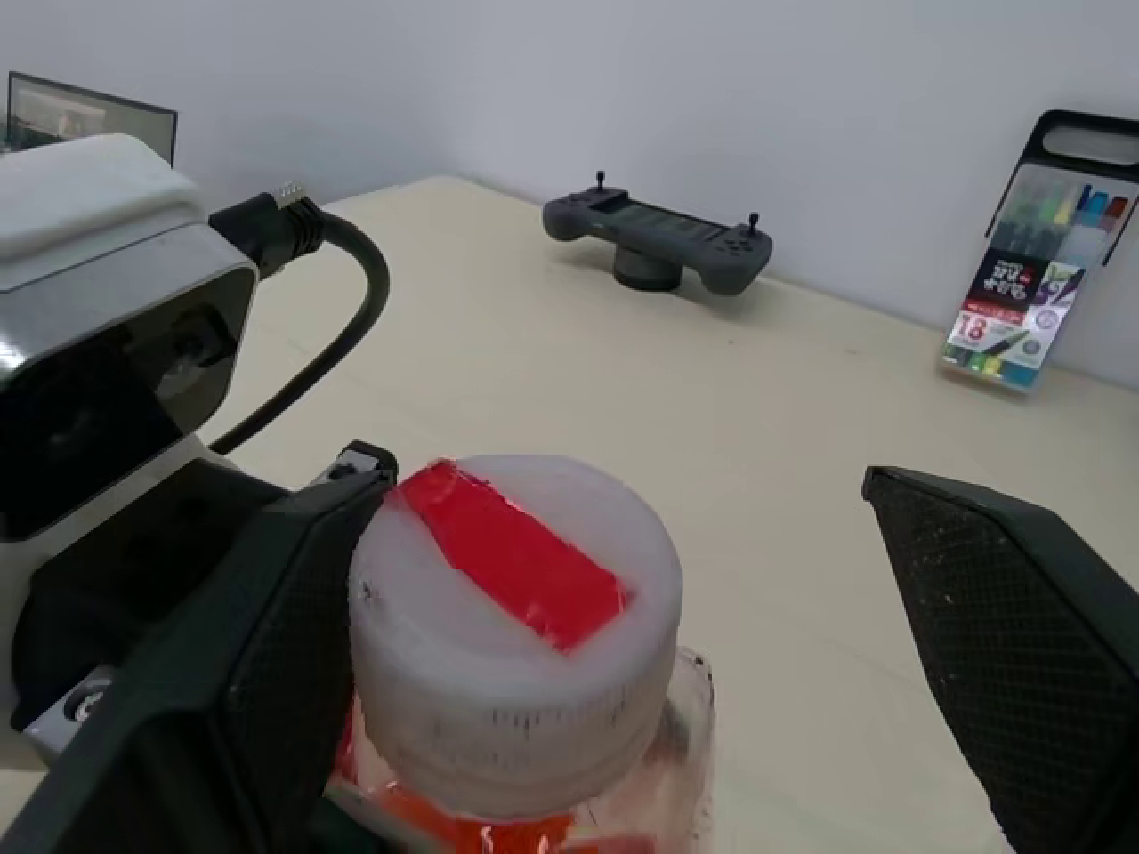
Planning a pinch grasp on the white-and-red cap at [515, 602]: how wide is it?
1.4 inches.
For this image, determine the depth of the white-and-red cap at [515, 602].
3.1 inches.
